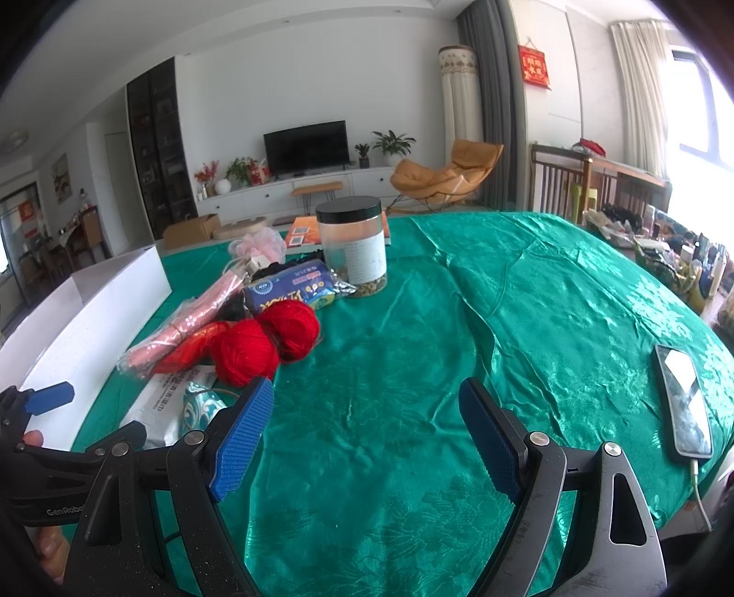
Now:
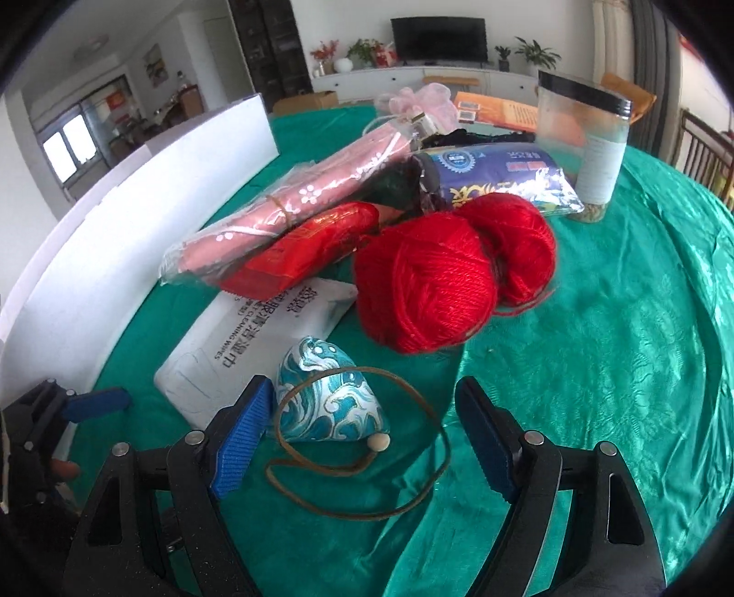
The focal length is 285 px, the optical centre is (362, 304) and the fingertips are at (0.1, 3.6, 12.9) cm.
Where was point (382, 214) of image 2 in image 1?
[231, 326]
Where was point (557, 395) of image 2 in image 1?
[327, 394]
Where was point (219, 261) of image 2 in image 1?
[149, 361]
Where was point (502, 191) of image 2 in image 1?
[288, 298]
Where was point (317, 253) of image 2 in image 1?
[197, 351]
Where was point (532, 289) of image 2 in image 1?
[300, 345]
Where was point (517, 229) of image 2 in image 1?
[281, 318]
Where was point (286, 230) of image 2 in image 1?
[181, 341]
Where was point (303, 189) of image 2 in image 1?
[187, 318]
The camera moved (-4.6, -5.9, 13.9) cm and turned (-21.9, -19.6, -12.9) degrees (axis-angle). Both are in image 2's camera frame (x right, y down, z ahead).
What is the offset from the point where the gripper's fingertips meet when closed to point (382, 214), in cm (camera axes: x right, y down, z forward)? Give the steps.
Same point in image 1: (231, 326)
Lens distortion: too large to triangulate
Depth ≈ 18.6 cm
Right of the camera ≈ 1.4 cm
Down from the camera ≈ -6.1 cm
From the fingertips = (right, down, depth) - fingertips = (1.4, -6.1, 18.6) - (0.1, 3.6, 12.9) = (1.3, -9.7, 5.7) cm
Between the fingers? no
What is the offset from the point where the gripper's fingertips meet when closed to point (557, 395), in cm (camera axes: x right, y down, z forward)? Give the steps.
Same point in image 1: (327, 394)
Lens distortion: too large to triangulate
Depth ≈ 10.8 cm
Right of the camera ≈ 9.4 cm
Down from the camera ≈ 4.4 cm
From the fingertips = (right, down, depth) - fingertips = (9.4, 4.4, 10.8) - (0.1, 3.6, 12.9) = (9.3, 0.8, -2.1) cm
Between the fingers? no
